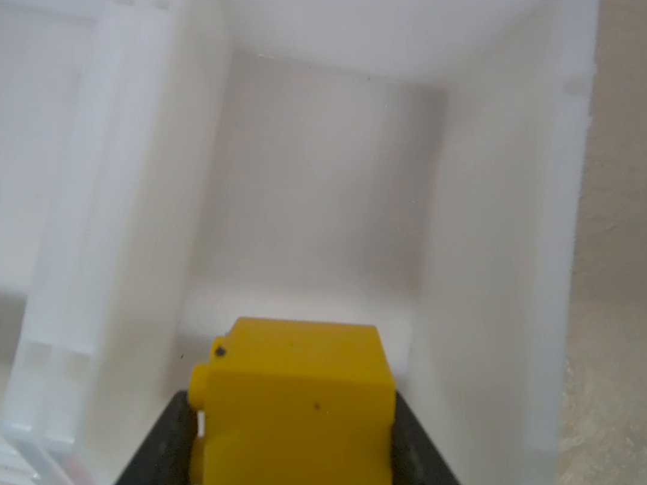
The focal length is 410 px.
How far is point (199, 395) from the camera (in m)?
0.083
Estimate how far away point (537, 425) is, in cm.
9.7
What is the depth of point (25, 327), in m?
0.099
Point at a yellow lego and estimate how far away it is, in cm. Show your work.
Position in the image: (290, 390)
Endpoints: (204, 424), (391, 436)
Apparent span = sqrt((391 - 204)**2 + (436 - 424)**2) = 187 px
True span ~ 3.6 cm
Distance = focal length * true span / apparent span = 410 * 3.6 / 187 = 7.9 cm
